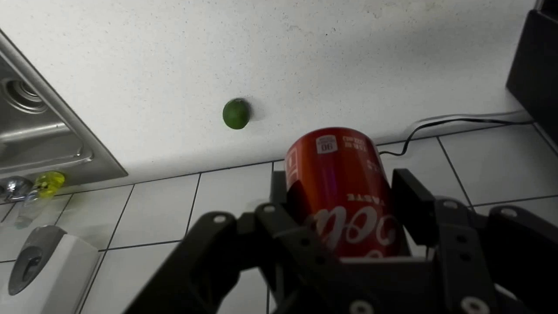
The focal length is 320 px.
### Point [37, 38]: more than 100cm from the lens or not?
No.

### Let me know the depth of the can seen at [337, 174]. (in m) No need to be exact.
Roughly 0.15m from the viewpoint.

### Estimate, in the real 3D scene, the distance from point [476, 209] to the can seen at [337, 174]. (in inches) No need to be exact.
It's about 24in.

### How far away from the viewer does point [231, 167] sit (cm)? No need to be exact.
That's 85cm.

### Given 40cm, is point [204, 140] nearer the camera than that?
No.

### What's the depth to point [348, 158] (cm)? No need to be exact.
Point [348, 158] sits about 15cm away.

